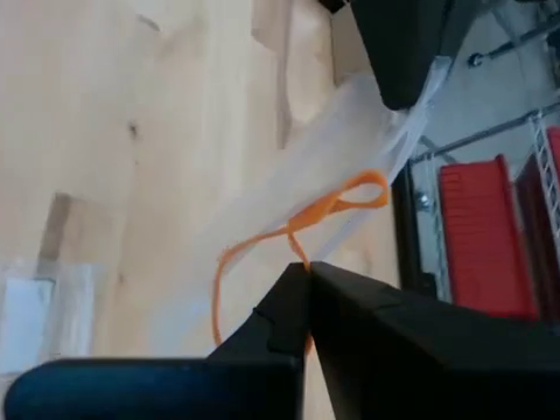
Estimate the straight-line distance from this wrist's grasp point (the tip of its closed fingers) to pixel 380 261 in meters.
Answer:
0.329

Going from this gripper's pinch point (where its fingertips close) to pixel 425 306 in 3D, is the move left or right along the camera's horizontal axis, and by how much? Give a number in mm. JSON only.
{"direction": "right", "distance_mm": 18}

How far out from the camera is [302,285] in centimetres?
8.8

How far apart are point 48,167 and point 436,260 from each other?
49.33 inches

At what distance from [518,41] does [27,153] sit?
439.2cm

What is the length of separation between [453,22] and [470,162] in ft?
4.575

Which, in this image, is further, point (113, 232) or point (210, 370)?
point (113, 232)

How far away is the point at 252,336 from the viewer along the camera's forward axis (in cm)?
6.4

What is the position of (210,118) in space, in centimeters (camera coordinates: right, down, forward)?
(-5.7, -7.5, 30.8)

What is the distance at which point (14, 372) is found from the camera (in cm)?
18.0

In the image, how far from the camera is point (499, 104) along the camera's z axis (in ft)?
11.799

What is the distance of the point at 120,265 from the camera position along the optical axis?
22.9 cm

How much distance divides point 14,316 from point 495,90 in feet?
13.960

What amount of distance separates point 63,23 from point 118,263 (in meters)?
0.162

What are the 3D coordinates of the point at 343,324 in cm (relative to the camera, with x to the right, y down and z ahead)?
(1.2, 2.1, 6.9)

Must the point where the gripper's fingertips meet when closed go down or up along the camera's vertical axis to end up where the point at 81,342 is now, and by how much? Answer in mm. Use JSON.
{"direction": "down", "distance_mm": 54}

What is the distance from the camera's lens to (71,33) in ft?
0.804

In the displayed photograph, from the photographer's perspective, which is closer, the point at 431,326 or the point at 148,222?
the point at 431,326

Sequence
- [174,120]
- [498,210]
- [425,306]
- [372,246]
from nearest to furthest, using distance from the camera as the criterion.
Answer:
1. [425,306]
2. [174,120]
3. [372,246]
4. [498,210]

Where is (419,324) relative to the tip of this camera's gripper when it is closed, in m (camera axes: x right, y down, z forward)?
(0.013, -0.002, -0.054)

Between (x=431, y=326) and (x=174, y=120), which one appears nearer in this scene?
(x=431, y=326)

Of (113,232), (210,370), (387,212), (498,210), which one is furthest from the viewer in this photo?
(498,210)

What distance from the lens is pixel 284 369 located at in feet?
0.119

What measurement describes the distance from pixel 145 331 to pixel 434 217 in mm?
1265

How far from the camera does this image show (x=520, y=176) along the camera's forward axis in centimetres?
127.8

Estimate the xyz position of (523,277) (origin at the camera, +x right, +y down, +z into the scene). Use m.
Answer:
(0.729, 0.202, 1.147)

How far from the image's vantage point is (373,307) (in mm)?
64
